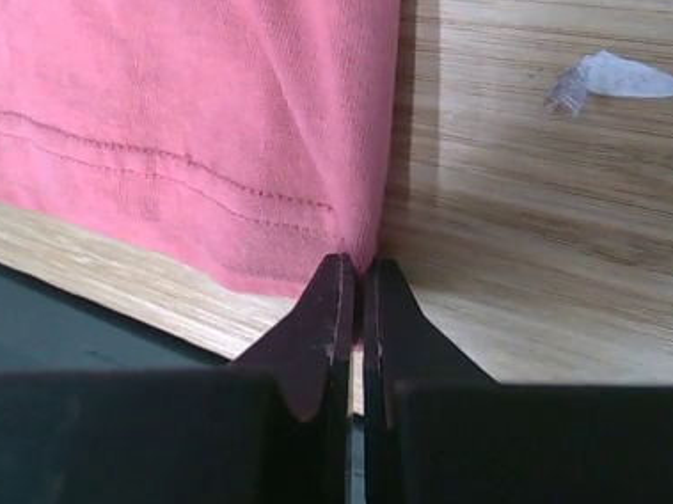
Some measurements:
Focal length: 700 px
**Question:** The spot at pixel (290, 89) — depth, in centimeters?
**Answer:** 13.6

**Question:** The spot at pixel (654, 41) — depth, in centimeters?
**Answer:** 10.0

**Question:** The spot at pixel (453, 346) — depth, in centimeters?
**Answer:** 9.7

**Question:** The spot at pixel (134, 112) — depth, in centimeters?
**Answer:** 16.8

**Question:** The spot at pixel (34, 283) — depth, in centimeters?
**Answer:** 24.5

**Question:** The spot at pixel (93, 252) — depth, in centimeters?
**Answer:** 21.6

